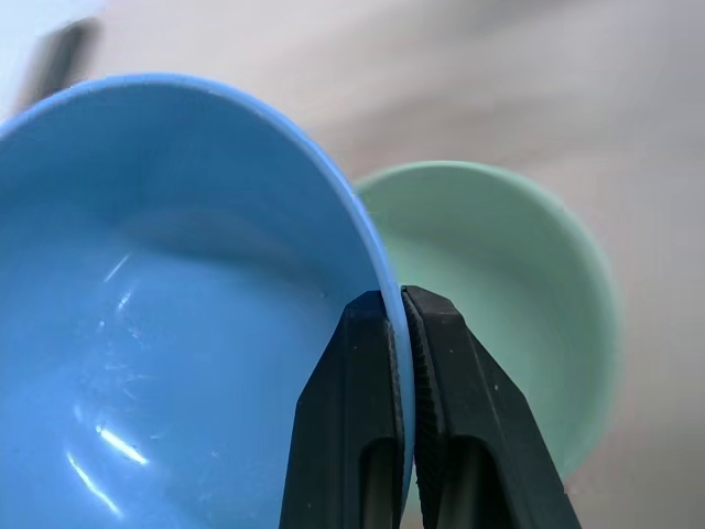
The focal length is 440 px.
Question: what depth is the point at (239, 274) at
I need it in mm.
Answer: 130

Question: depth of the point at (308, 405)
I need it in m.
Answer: 0.063

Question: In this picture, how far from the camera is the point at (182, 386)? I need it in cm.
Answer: 13.2

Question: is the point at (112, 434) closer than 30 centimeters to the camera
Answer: Yes.

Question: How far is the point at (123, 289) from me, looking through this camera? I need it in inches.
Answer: 5.6

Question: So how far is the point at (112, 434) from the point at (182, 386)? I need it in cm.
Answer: 2.9

